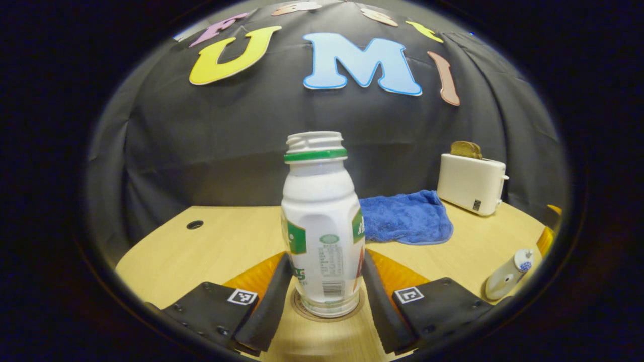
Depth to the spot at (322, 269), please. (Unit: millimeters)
Around 94 millimeters.

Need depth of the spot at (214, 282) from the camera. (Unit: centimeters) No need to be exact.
Around 17 centimeters.

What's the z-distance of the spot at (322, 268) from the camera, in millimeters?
Around 94 millimeters.

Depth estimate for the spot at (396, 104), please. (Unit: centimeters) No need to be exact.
Around 39 centimeters.

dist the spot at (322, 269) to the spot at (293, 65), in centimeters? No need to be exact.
Around 53 centimeters.

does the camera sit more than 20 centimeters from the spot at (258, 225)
Yes.

